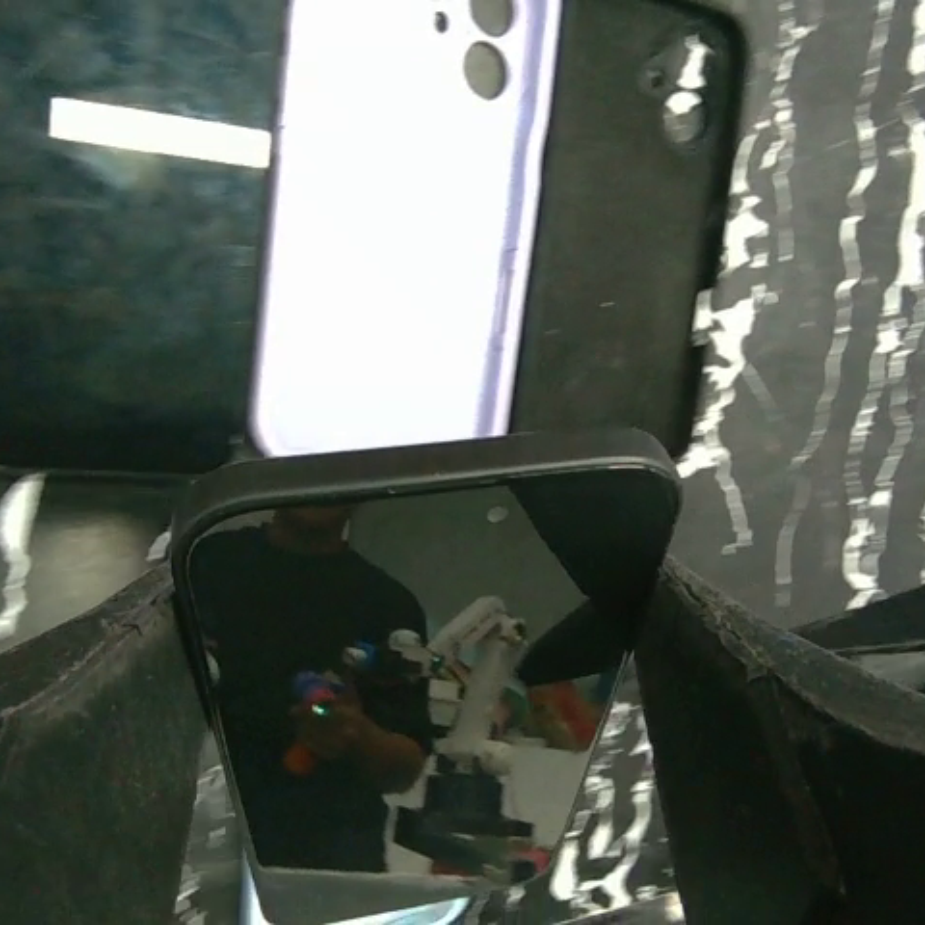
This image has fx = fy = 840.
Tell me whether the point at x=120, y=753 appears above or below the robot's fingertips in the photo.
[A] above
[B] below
B
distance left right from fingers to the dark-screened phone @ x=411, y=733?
0.3 centimetres to the left
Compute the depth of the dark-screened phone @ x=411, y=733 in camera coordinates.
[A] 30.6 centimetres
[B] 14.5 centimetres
B
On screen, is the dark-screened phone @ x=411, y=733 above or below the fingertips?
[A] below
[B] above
A
